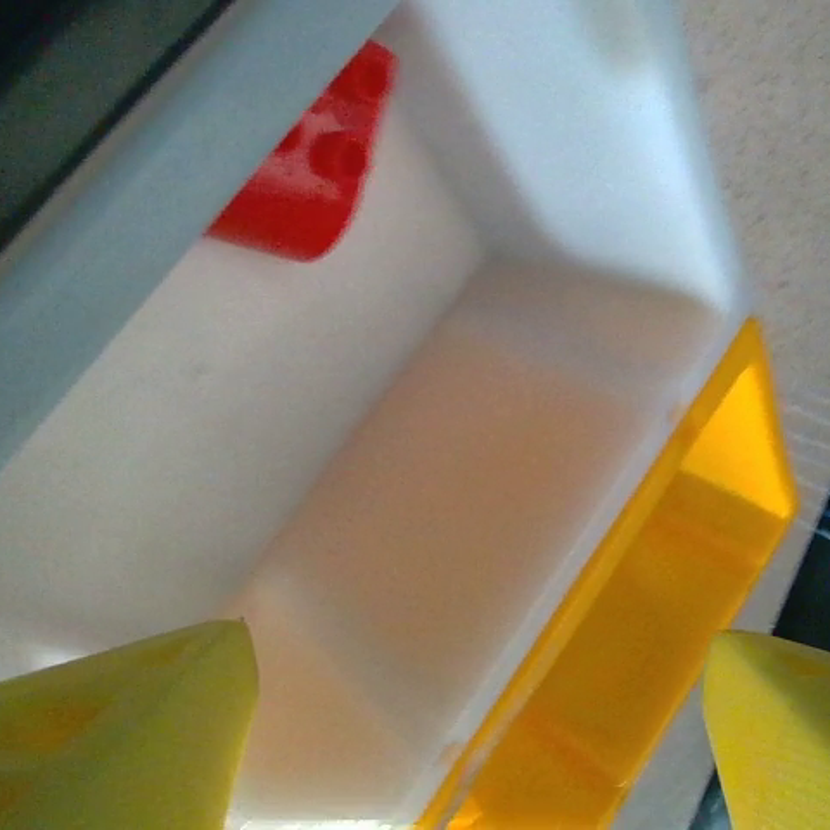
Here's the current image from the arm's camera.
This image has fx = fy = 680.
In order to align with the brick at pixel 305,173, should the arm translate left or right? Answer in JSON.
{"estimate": "left"}
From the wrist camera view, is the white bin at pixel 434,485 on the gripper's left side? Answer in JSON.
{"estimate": true}
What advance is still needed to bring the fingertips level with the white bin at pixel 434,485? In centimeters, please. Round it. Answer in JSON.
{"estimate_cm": 7}
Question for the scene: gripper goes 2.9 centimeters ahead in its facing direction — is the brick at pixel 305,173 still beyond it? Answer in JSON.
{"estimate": true}
